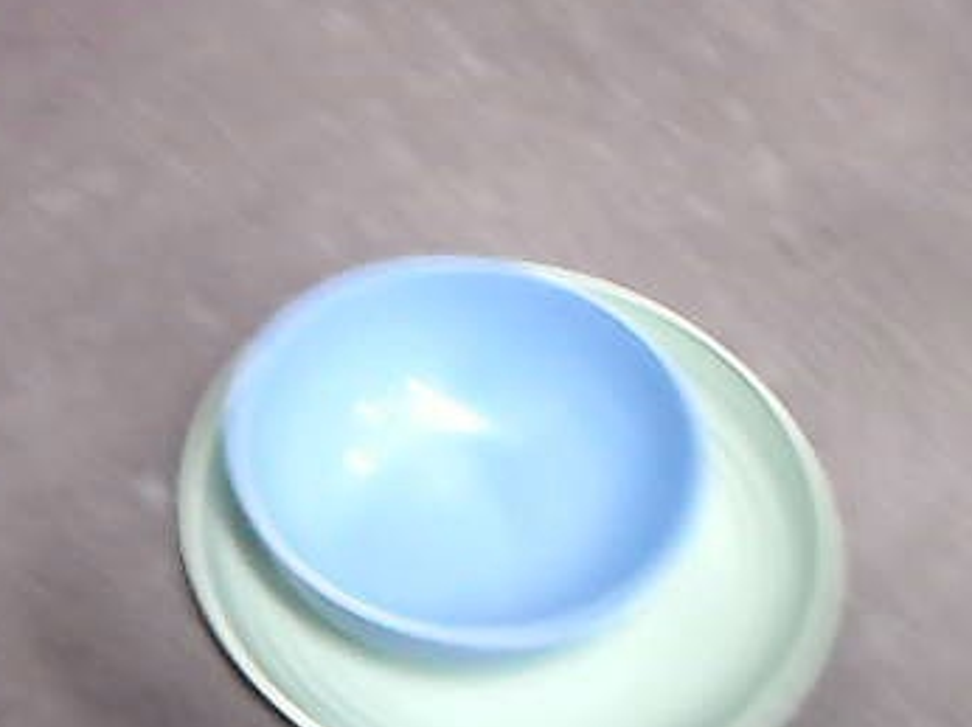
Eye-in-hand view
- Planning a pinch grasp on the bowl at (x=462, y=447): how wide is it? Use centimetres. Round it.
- 15 cm or so.
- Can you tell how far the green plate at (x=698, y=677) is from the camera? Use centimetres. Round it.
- Close to 39 cm.
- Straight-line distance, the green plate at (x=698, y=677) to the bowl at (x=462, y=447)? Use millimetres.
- Looks like 108 mm.
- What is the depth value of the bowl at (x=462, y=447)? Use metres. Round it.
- The camera is 0.42 m from the bowl at (x=462, y=447).
